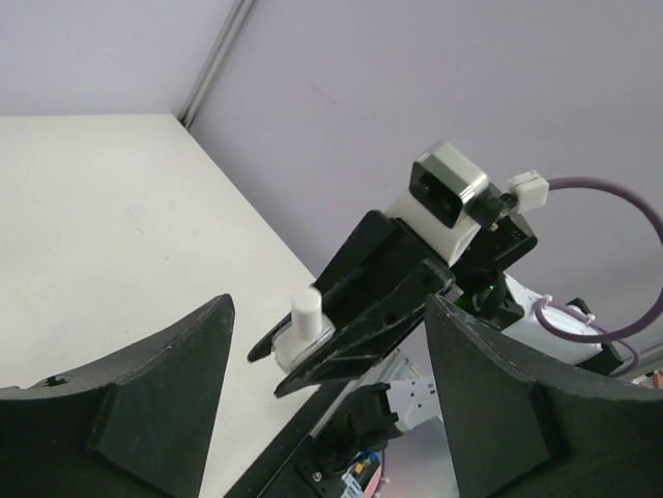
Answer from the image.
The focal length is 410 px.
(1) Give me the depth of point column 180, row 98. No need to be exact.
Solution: About 96cm.
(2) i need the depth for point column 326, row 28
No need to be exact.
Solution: About 79cm.
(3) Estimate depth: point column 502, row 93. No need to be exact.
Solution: About 69cm.
